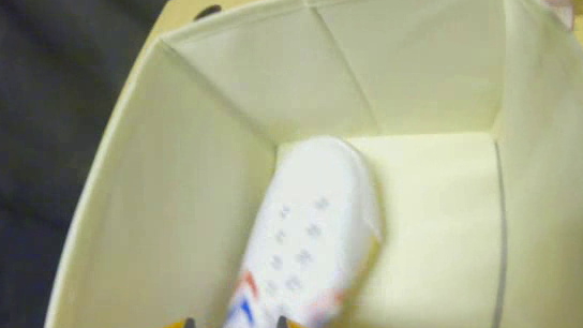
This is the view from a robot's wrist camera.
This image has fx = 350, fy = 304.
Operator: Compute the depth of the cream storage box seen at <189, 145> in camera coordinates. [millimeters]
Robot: 219 millimeters
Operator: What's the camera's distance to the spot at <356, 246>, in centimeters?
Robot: 20 centimeters
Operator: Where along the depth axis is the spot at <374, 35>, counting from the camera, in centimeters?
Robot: 16 centimeters
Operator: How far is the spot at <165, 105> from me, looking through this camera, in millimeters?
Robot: 200 millimeters
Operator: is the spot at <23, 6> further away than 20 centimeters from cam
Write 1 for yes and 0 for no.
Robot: 1
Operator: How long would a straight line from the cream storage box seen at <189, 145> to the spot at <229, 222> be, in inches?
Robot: 3 inches
